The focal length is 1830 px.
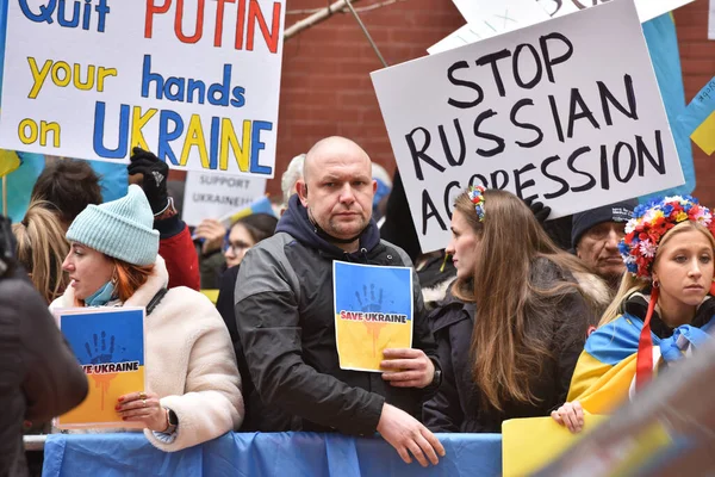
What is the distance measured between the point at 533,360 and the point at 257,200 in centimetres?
582

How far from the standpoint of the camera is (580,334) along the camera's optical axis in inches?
257

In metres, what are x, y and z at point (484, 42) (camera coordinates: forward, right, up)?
(7.85, 0.54, 0.84)

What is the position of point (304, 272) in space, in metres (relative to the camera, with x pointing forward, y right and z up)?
(5.98, -0.17, -0.11)

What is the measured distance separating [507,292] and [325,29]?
788 cm

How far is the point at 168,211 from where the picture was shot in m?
6.79

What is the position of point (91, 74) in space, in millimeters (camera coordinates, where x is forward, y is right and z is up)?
(7524, -1093, 672)

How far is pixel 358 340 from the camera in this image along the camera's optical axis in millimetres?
5878

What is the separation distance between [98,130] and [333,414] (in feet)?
7.56

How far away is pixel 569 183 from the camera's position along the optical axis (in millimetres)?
7698

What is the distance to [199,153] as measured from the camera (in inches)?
298

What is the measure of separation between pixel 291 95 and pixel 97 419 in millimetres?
8901

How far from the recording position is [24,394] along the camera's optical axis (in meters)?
3.74

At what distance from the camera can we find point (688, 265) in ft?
20.8

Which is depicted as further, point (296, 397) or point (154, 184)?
point (154, 184)

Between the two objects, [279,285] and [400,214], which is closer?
[279,285]

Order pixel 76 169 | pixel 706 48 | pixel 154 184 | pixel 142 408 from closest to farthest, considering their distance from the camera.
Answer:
1. pixel 142 408
2. pixel 154 184
3. pixel 76 169
4. pixel 706 48

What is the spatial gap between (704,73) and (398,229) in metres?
5.21

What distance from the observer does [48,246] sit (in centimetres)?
719

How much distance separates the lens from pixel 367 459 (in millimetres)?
5849

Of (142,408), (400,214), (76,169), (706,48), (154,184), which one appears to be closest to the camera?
(142,408)

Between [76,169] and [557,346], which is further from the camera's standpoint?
[76,169]

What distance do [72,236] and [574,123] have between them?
2638 millimetres
